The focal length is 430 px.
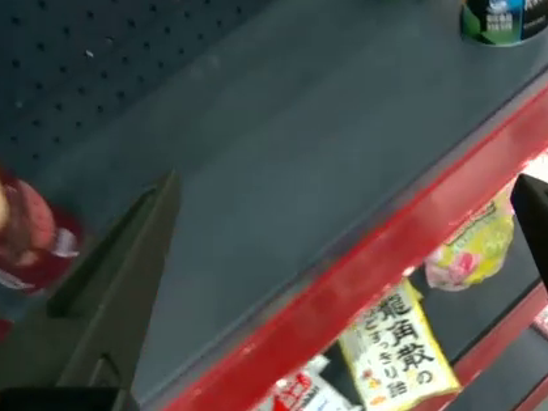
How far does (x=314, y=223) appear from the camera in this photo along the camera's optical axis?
26.9 centimetres

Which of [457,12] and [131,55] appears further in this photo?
[131,55]

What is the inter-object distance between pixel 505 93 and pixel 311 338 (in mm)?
199

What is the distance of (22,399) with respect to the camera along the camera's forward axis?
0.07 m

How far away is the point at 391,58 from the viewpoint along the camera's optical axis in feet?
1.10

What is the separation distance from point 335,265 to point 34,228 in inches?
8.14

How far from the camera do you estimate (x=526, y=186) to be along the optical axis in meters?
0.11

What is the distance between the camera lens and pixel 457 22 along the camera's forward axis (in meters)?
0.33

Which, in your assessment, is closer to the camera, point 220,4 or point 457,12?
point 457,12

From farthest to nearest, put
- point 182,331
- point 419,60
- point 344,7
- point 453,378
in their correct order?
point 453,378 > point 344,7 > point 419,60 > point 182,331

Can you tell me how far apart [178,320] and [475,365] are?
488 mm

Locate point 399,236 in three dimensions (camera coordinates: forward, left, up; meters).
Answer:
(0.257, -0.077, -0.019)

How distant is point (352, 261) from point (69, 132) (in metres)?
0.33

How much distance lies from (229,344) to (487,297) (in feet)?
1.63

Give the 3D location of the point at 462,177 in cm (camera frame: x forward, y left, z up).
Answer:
(26.0, -11.8, 1.8)

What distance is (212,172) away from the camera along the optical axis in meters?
0.34

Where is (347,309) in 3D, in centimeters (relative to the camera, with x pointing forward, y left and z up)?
(26.1, -4.5, -6.4)

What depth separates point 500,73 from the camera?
10.94 inches

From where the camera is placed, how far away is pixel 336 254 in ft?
0.82

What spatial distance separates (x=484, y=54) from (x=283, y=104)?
15.8 centimetres

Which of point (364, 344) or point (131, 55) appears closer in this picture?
point (131, 55)

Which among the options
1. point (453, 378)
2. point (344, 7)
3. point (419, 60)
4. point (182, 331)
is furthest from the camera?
point (453, 378)

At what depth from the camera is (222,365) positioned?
0.24 meters
